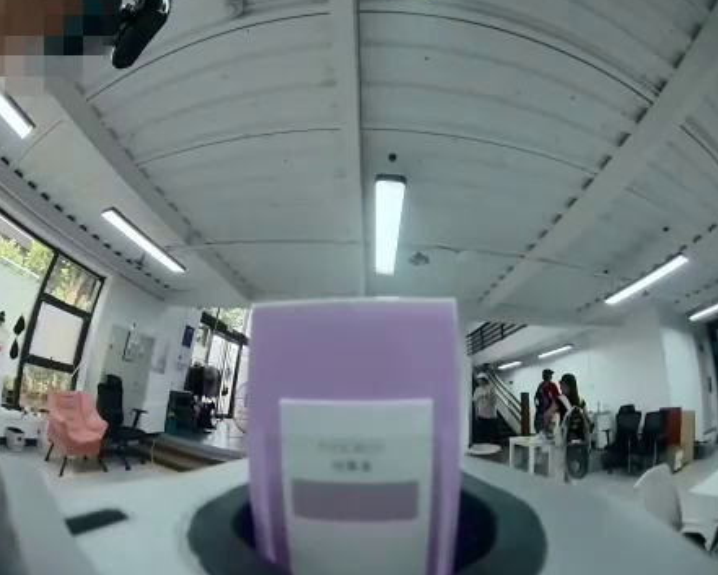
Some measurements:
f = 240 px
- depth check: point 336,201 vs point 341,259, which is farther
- Point 341,259.
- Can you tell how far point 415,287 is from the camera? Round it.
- 351 centimeters.
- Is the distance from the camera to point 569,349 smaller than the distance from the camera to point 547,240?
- No.
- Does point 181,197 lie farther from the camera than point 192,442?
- No.
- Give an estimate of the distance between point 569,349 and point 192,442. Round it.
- 722 centimeters.
